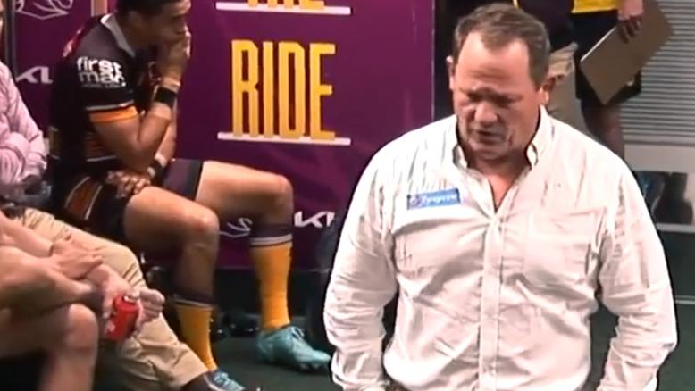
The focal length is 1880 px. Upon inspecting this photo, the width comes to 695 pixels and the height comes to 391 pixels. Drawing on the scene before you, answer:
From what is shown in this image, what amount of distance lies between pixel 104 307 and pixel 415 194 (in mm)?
1591

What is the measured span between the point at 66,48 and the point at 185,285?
71 centimetres

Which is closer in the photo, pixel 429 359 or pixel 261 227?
pixel 429 359

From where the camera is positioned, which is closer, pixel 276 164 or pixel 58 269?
pixel 58 269

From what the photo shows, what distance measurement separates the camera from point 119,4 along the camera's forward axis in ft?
16.0

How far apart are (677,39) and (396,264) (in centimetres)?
395

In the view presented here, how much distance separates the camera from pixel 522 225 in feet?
9.01

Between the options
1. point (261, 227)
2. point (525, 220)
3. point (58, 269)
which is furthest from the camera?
point (261, 227)

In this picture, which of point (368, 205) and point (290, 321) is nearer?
point (368, 205)

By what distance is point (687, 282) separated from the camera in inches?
239

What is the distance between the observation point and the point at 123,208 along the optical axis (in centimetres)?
492

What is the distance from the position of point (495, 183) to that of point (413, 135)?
18 cm

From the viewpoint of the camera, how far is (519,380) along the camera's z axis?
2796mm

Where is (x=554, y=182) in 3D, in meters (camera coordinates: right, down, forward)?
(0.30, -0.02, 2.76)

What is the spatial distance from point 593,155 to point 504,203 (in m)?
0.16

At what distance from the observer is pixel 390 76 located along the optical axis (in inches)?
220

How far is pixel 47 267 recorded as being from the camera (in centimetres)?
400

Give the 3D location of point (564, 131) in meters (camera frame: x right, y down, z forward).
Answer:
(0.33, -0.10, 2.84)

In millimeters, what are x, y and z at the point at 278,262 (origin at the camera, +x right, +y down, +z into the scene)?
(-195, 188, 5303)

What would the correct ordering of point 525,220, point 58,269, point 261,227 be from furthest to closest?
1. point 261,227
2. point 58,269
3. point 525,220

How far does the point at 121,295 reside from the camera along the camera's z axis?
426 cm

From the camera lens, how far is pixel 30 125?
4.69 metres

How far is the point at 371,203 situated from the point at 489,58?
0.98 ft
